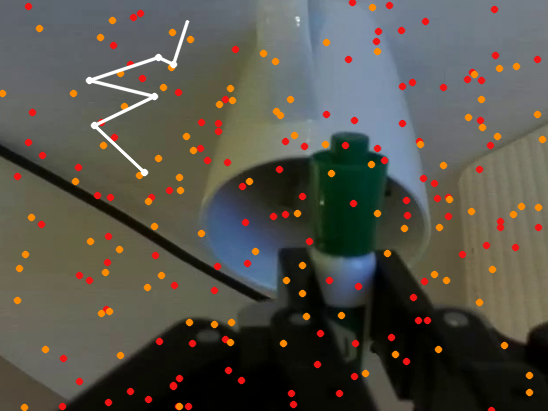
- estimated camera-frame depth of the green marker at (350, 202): 152 millimetres.
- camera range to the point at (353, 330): 165 millimetres.
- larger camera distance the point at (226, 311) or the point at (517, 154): The point at (226, 311).
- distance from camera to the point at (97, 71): 322 millimetres.
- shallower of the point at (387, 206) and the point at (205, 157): The point at (387, 206).
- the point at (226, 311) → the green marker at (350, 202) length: 359 millimetres.
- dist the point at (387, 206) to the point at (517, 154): 113 millimetres.
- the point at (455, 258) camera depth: 420 millimetres.
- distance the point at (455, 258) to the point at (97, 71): 249 millimetres.
